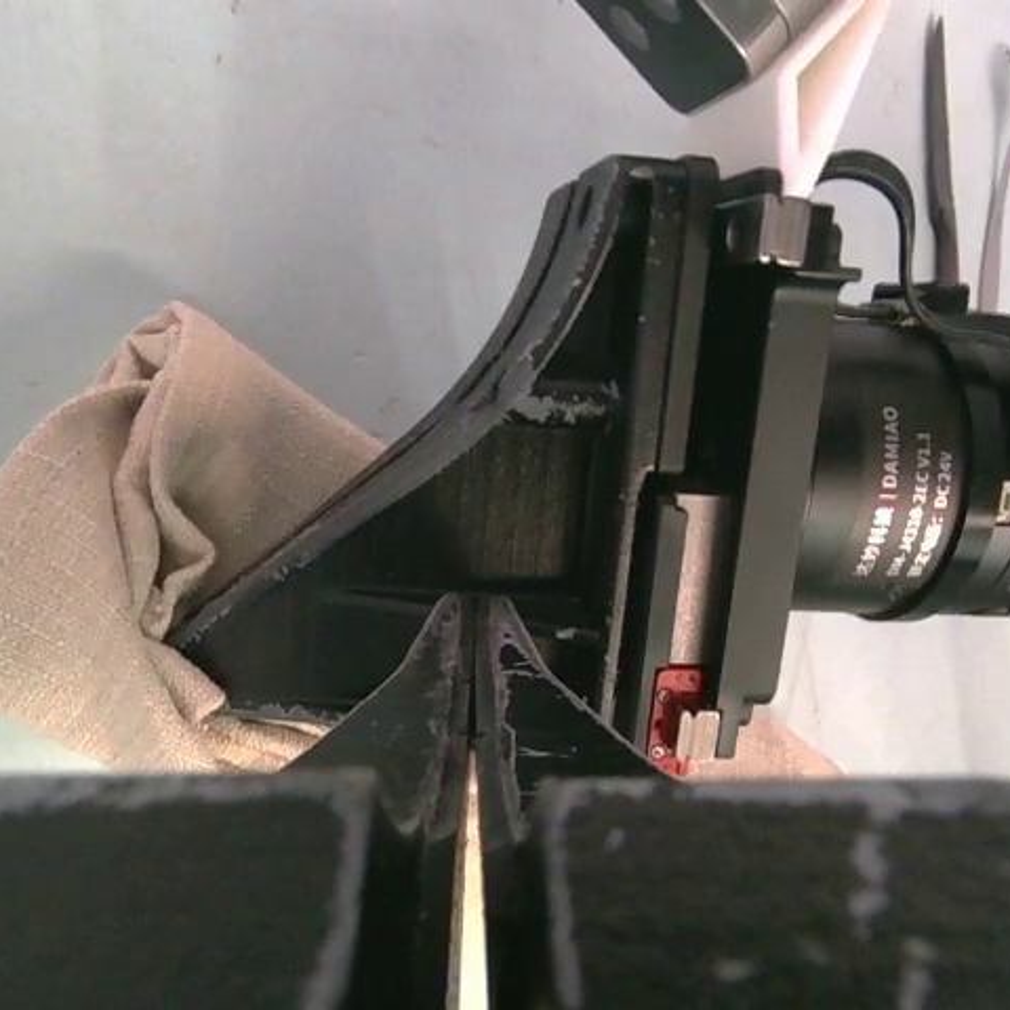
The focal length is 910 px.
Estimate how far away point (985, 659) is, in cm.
44.9
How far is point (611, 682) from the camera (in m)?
0.150
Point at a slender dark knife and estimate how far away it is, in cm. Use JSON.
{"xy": [939, 47], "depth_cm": 47.5}
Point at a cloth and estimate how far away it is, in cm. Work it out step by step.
Location: (158, 482)
Edge pixels: (63, 743), (300, 388)
Size in pixels = sqrt((300 - 63)**2 + (743 - 388)**2) = 427 px
Physical size ~ 8.1 cm
Depth = focal length * physical size / size in pixels = 910 * 8.1 / 427 = 17.3 cm
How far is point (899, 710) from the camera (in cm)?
38.5
